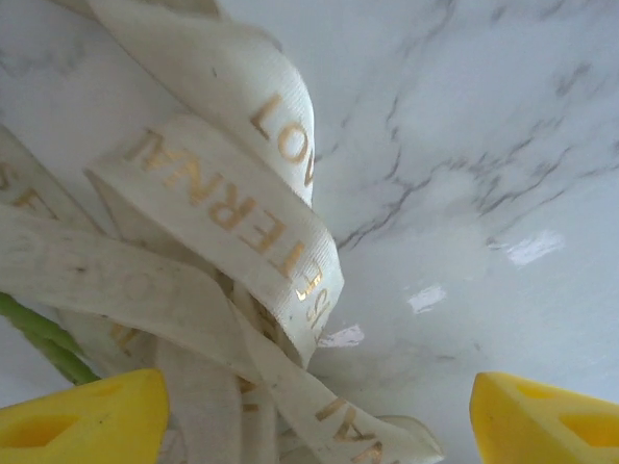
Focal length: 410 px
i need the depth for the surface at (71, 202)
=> It's roughly 127mm from the lens.
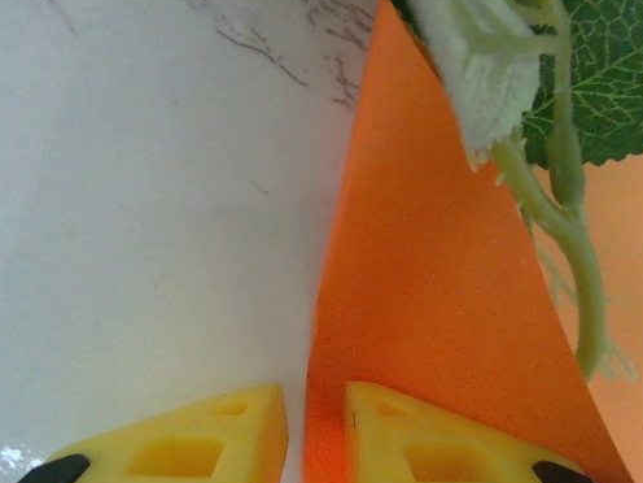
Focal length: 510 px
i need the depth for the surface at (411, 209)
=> It's roughly 76mm from the lens.
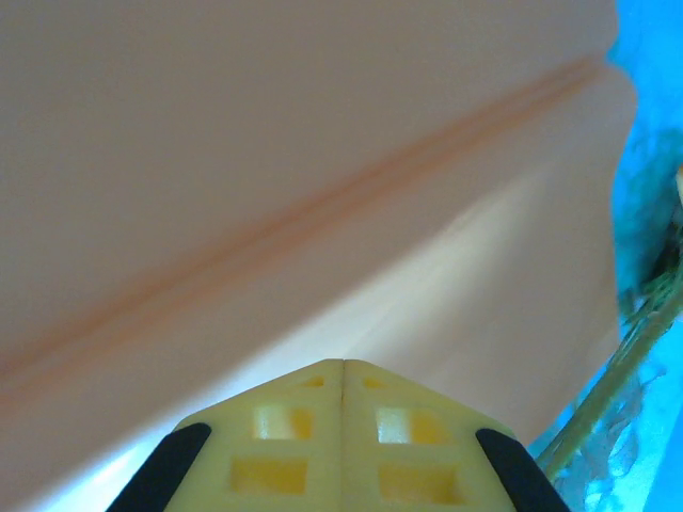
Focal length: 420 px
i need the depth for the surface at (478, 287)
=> It's roughly 276mm from the lens.
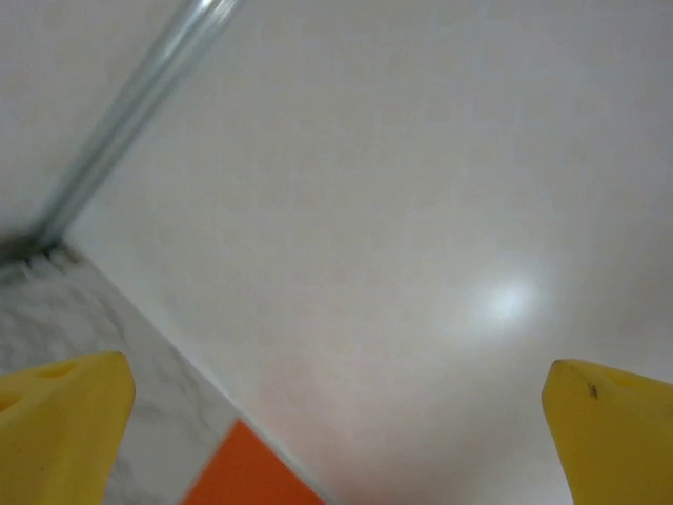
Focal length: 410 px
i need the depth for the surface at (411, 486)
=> It's roughly 584mm from the lens.
